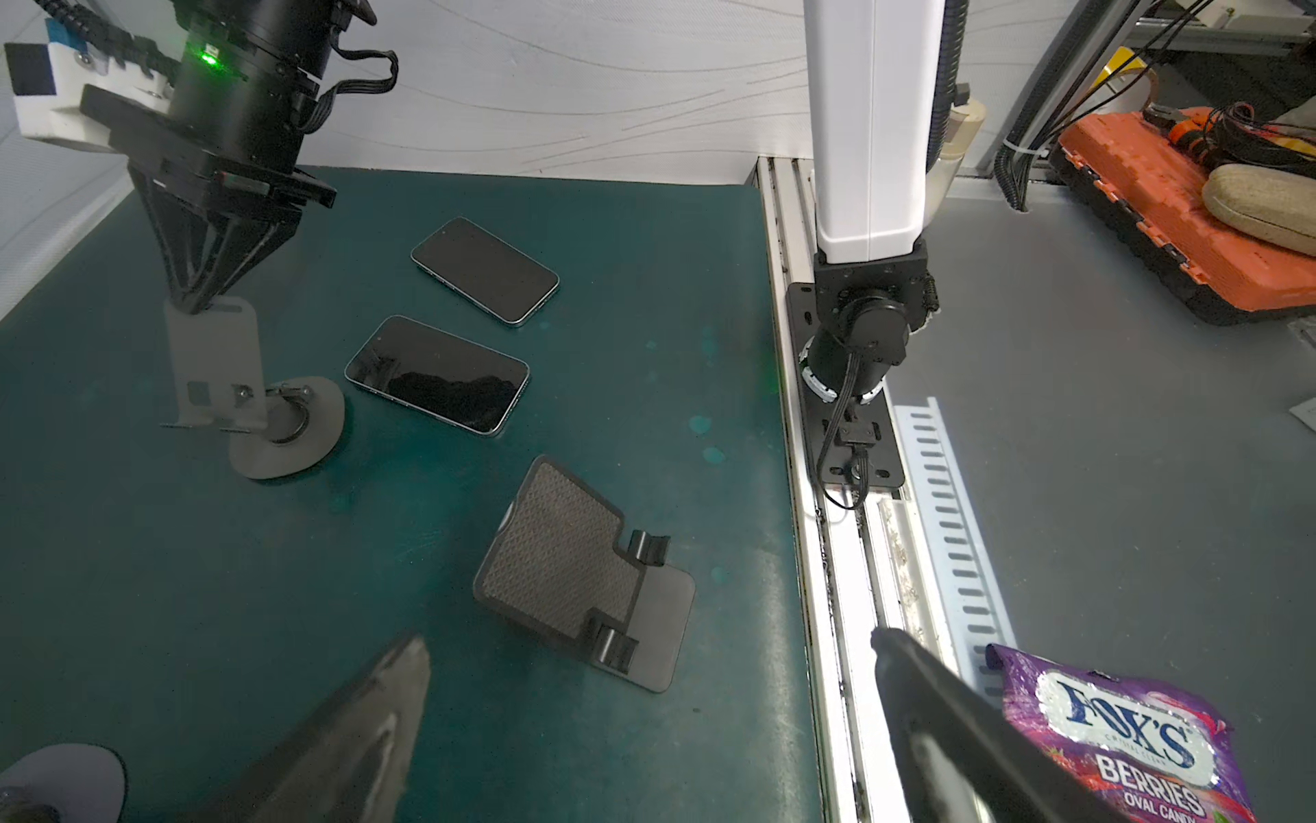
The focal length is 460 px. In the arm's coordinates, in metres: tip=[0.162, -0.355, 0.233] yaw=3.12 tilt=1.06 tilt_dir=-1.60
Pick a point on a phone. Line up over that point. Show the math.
Phone: pixel (436, 372)
Spot straight below the gripper: (645, 704)
Error right in the picture ≈ -0.181 m
Error up in the picture ≈ 0.225 m
Picture right, in the arm's axes = (cos(yaw), sin(yaw)) = (cos(3.12), sin(3.12)) = (-1.000, 0.022)
Picture up, in the arm's axes = (-sin(yaw), cos(yaw)) = (-0.022, -1.000)
Move = error right · picture right + error up · picture up = -0.181 · (-1.000, 0.022) + 0.225 · (-0.022, -1.000) = (0.176, -0.229) m
Goal = tip + move = (0.162, -0.355) + (0.176, -0.229) = (0.338, -0.584) m
Distance to move = √(0.176² + (-0.229)²) = 0.289 m
Already lined up (within 0.02 m)? 0.289 ≥ 0.02, so no
